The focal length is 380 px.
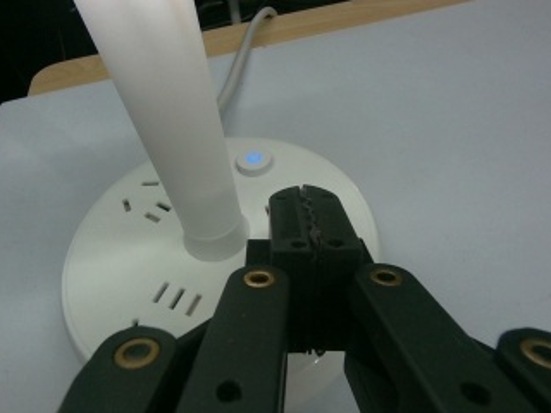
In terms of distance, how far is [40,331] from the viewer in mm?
151

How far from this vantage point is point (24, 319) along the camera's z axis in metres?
0.155

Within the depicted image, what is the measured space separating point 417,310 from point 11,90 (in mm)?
1482

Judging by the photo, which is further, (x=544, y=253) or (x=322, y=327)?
(x=544, y=253)

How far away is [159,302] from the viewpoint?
0.121 metres

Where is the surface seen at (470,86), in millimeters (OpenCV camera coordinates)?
(123, -75, 238)

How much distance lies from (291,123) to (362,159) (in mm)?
51

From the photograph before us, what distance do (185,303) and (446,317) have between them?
0.083m

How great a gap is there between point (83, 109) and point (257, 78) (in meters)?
0.124

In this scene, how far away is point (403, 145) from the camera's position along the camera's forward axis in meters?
0.207

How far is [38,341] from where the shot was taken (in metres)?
0.148

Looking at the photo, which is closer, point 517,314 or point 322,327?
point 322,327

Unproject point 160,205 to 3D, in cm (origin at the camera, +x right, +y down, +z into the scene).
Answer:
(-4.6, 0.0, 14.8)

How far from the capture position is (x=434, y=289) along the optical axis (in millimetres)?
150

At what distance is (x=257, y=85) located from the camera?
0.260 meters

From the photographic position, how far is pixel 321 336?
83mm

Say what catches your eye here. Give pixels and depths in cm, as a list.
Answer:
- little round button (253, 160): 16.1 cm
- white stem (171, 121): 9.2 cm

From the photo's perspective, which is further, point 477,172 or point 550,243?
point 477,172
